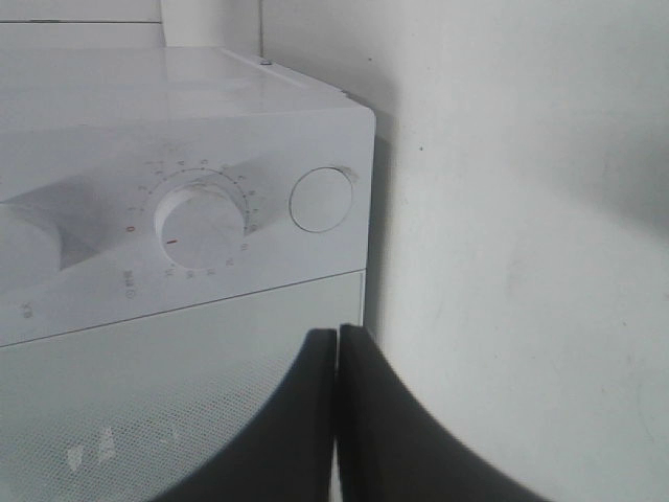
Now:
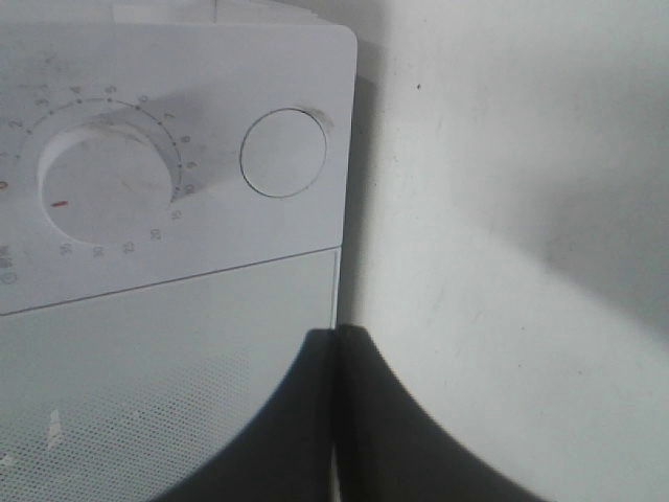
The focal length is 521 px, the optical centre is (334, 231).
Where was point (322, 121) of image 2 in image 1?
[349, 175]
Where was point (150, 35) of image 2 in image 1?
[230, 124]
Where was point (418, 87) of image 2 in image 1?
[421, 148]
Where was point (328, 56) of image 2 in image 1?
[353, 129]
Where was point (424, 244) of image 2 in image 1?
[429, 266]
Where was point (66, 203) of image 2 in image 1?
[176, 241]
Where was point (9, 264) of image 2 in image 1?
[131, 283]
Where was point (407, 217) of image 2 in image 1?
[415, 245]
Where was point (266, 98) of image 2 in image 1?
[308, 161]
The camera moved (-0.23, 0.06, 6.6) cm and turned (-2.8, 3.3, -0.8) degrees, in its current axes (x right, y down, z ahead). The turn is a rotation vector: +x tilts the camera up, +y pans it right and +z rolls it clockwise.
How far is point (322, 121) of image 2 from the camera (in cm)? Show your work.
Same point in image 1: (349, 175)
Lens distortion: small
Without the rotation = (349, 175) rotated by (2.8, -3.3, 0.8) degrees = (320, 149)
Parallax in y = 149 − 121 = 28 px
Pixels from centre = 149 − 231 = -82 px
Depth = (focal length × move down − pixels from centre × move ahead) ÷ parallax = (521 × 0.06 − (-82) × 6.6) ÷ 28 = (31.26 − (-541.2)) ÷ 28 = 572.46 ÷ 28 = 20.4 cm
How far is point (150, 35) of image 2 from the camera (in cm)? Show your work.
Same point in image 1: (230, 124)
Lens distortion: small
Without the rotation = (230, 124) rotated by (2.8, -3.3, 0.8) degrees = (199, 94)
Parallax in y = 94 − 35 = 59 px
Pixels from centre = 94 − 231 = -137 px
Depth = (focal length × move down − pixels from centre × move ahead) ÷ parallax = (521 × 0.06 − (-137) × 6.6) ÷ 59 = (31.26 − (-904.2)) ÷ 59 = 935.46 ÷ 59 = 15.9 cm
